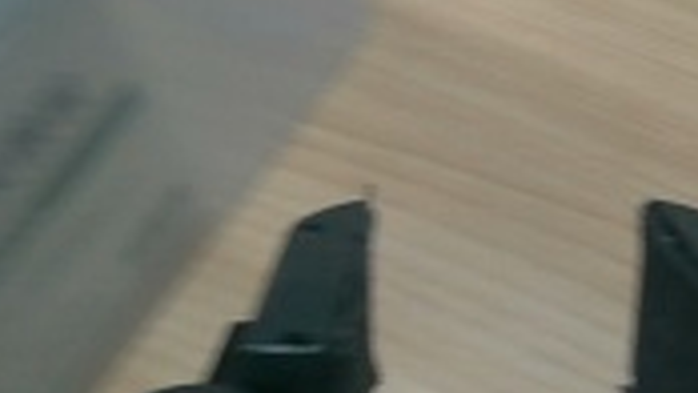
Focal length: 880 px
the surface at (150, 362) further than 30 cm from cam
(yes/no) no
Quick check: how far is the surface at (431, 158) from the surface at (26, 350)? 10.0 cm
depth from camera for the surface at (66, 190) 15.9 cm
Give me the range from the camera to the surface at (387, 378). 18.2 cm
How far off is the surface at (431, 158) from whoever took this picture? 21.4 cm
